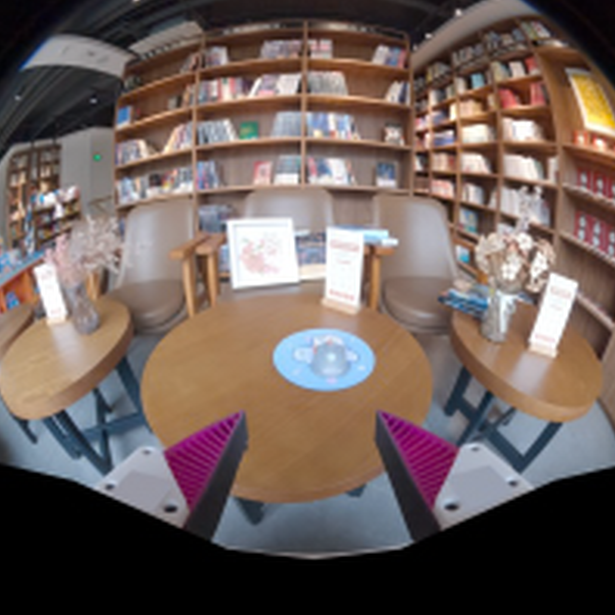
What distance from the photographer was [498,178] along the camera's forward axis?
1889 mm

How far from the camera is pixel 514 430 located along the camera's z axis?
0.834 metres

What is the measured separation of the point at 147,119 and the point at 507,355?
2.675 m

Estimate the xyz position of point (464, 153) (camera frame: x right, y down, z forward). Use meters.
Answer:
(1.871, -1.869, 2.464)

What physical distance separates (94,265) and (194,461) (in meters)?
0.643

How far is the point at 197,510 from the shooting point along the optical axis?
0.067 metres

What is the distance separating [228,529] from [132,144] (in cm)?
265.0

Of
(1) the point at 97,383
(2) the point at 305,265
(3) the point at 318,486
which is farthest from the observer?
(2) the point at 305,265

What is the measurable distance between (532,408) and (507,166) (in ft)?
7.877

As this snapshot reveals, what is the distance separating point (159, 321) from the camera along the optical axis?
3.076ft

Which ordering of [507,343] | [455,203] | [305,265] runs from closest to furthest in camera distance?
[507,343], [305,265], [455,203]

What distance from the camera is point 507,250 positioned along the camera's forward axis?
0.477 m

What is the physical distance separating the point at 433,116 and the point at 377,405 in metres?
4.059

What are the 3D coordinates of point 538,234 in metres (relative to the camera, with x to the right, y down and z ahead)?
(2.037, -0.662, 1.656)

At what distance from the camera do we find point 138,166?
1898 millimetres

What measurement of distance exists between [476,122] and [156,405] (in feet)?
11.626

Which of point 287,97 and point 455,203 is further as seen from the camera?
point 455,203

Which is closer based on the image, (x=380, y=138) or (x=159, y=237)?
(x=159, y=237)

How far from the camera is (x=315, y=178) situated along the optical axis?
191.2cm

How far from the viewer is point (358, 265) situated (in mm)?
665

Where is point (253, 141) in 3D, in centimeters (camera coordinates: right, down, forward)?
(-41.5, -125.3, 174.4)

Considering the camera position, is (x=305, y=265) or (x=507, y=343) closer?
(x=507, y=343)

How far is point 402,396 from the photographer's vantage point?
1.456ft
